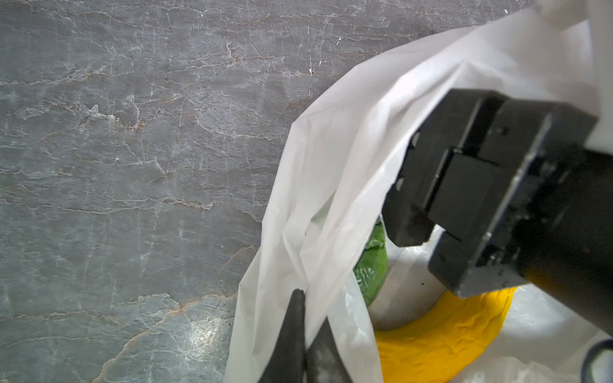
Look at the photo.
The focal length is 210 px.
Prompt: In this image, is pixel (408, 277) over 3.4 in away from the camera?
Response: Yes

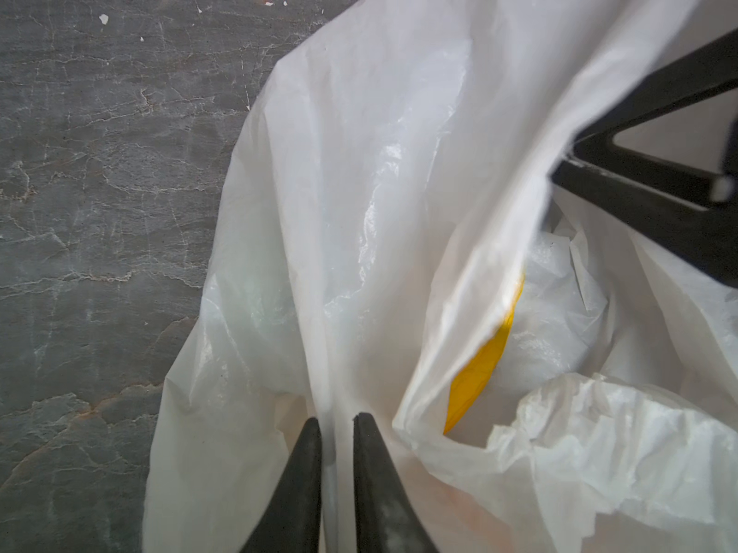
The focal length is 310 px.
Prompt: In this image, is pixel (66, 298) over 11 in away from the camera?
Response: No

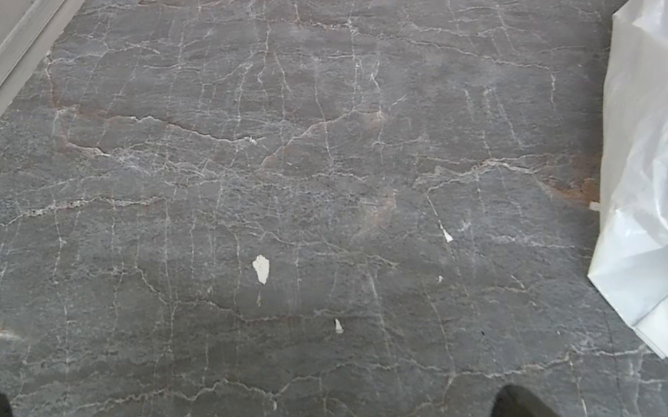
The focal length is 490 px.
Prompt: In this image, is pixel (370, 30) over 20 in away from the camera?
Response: No

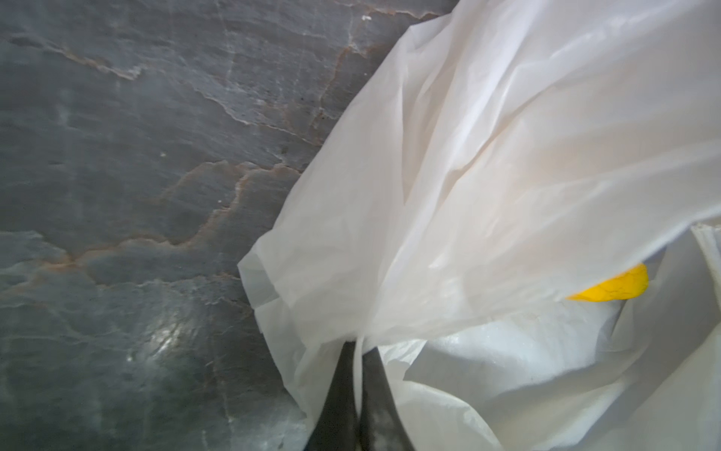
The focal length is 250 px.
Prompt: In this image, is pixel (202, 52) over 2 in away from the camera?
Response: Yes

